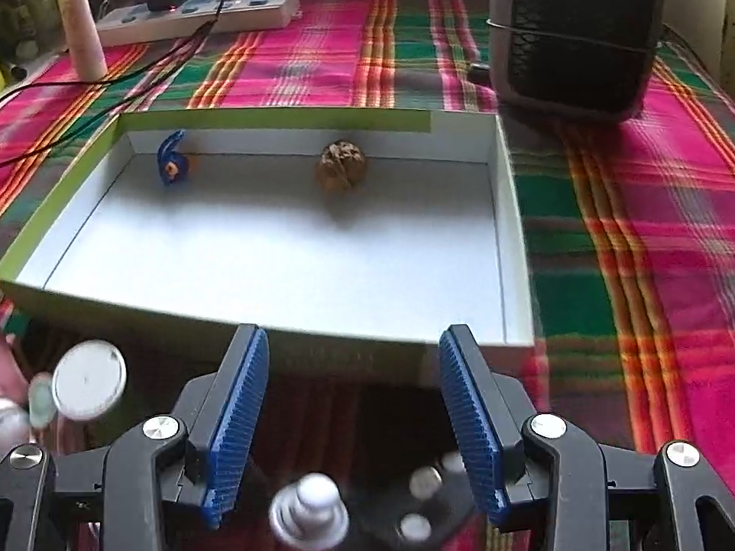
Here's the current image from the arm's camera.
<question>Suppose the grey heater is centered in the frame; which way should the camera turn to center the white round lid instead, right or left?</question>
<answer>left</answer>
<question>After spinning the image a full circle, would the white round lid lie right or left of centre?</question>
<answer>left</answer>
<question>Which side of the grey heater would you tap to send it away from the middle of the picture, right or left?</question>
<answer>left</answer>
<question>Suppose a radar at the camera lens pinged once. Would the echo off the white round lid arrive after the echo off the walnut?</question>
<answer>no</answer>
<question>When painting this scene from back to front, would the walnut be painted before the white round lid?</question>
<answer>yes</answer>
